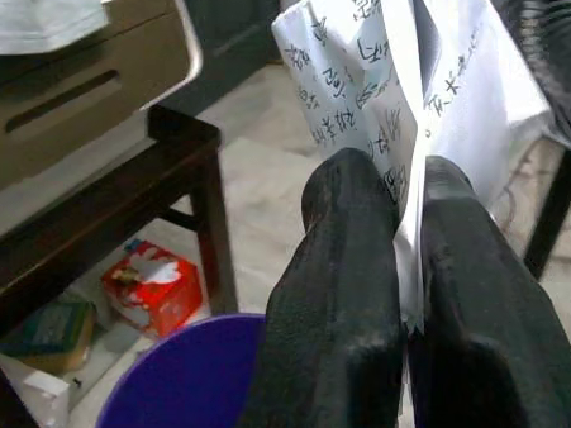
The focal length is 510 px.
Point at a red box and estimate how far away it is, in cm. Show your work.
Position in the image: (150, 285)
Endpoints: (127, 319), (184, 257)
Size in pixels = √((184 - 127)² + (319 - 257)²) = 84 px
True size ≈ 14.1 cm
Distance = focal length × true size / size in pixels = 510 × 14.1 / 84 = 85.6 cm
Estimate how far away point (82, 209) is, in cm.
58.4
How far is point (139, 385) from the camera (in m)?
0.569
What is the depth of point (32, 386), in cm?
69.1
